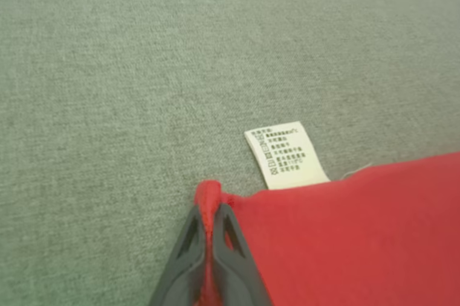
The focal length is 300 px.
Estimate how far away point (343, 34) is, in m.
0.17
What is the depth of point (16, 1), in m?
0.14
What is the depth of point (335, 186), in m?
0.12
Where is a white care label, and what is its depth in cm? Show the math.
Location: (286, 154)
Edges: (272, 125), (299, 186)
Size in pixels = sqrt((299 - 272)**2 + (186 - 125)**2) = 67 px
Physical size ~ 2.8 cm
Distance from the camera = focal length * physical size / size in pixels = 300 * 2.8 / 67 = 12.5 cm
